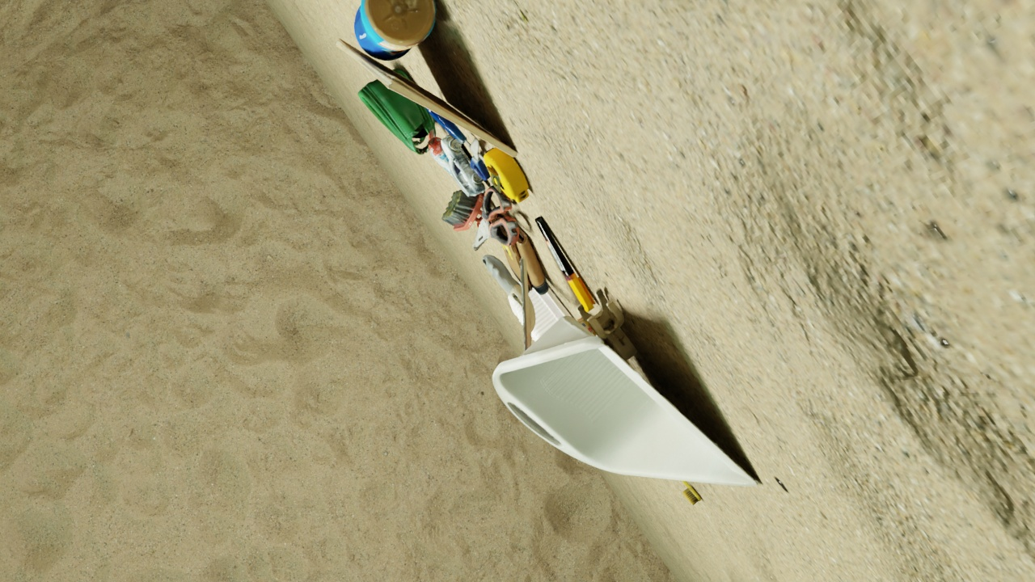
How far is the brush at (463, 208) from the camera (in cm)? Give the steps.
Edge pixels: (442, 214), (481, 214)
True size across the view ≈ 5.9 cm
Apparent size = 481 - 442 = 39 px
Focal length ≈ 740 px
Distance = focal length × true size / apparent size = 740 × 5.9 / 39 = 111.9 cm
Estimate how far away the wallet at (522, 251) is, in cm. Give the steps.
Edge pixels: (494, 210), (544, 293)
True size across the view ≈ 13.6 cm
Apparent size = √((544 - 494)² + (293 - 210)²) = 97 px
Distance = focal length × true size / apparent size = 740 × 13.6 / 97 = 103.8 cm
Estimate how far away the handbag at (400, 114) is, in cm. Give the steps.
Edge pixels: (365, 84), (424, 152)
True size across the view ≈ 13.0 cm
Apparent size = √((424 - 365)² + (152 - 84)²) = 90 px
Distance = focal length × true size / apparent size = 740 × 13.0 / 90 = 106.9 cm
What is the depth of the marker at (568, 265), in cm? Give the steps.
Edge pixels: (539, 216), (591, 309)
True size across the view ≈ 12.1 cm
Apparent size = √((591 - 539)² + (309 - 216)²) = 107 px
Distance = focal length × true size / apparent size = 740 × 12.1 / 107 = 83.7 cm
